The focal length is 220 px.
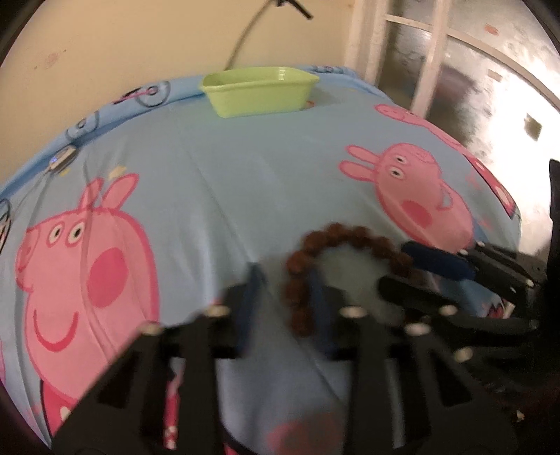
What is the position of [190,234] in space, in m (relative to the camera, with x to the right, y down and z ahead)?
(-0.066, 0.009, 0.144)

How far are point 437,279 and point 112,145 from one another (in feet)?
1.374

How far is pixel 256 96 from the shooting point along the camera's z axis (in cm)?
25.5

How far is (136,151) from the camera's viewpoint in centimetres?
22.0

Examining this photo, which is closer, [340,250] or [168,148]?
[340,250]

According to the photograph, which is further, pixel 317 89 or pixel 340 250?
pixel 317 89

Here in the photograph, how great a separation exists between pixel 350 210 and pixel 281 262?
72 millimetres

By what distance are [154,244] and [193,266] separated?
0.125ft

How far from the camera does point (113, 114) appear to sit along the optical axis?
0.268 meters

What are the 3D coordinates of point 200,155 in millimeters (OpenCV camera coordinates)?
(-87, -70, 209)

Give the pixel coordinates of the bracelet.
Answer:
(304,280)

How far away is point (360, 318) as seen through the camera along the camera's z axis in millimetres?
73

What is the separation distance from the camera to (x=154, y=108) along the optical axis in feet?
1.026

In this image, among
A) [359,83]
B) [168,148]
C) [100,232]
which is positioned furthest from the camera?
[359,83]

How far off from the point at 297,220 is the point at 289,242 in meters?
0.020

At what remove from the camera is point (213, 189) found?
17.5cm

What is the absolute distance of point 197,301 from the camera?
0.372 feet

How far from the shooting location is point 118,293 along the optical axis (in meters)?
0.108
